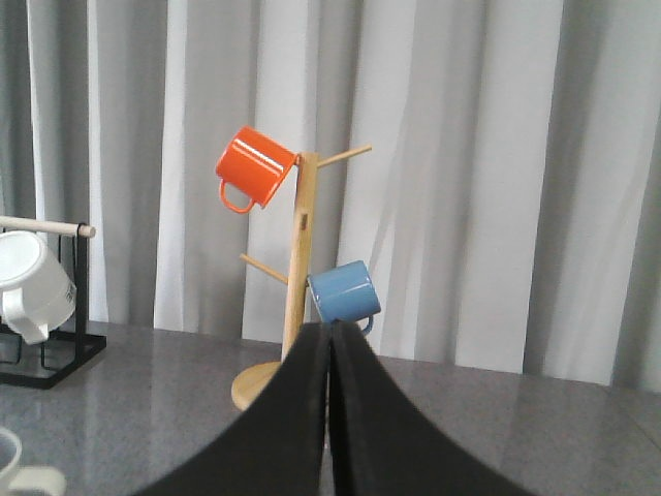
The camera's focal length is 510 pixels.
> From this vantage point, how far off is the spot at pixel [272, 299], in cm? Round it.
74 cm.
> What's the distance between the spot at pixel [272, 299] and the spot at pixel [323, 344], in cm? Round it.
65 cm.
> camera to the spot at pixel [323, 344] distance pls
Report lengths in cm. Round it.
10 cm.
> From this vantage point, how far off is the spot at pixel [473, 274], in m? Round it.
0.71 m.
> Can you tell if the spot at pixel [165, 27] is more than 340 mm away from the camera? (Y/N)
Y.
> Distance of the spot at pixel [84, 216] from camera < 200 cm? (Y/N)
Y.
